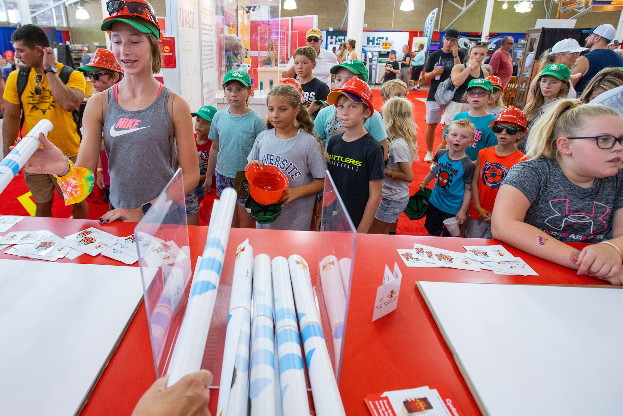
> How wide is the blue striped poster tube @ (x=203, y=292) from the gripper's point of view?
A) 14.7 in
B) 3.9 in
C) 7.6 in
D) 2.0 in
D)
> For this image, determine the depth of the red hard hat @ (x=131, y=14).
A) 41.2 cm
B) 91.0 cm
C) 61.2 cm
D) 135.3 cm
D)
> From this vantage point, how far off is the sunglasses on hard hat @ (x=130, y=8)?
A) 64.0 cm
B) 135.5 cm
B)
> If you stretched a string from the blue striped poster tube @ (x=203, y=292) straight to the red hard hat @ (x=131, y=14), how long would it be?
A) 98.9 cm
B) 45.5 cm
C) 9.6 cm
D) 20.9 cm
A)
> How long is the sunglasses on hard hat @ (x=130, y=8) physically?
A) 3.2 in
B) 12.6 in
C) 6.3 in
C)
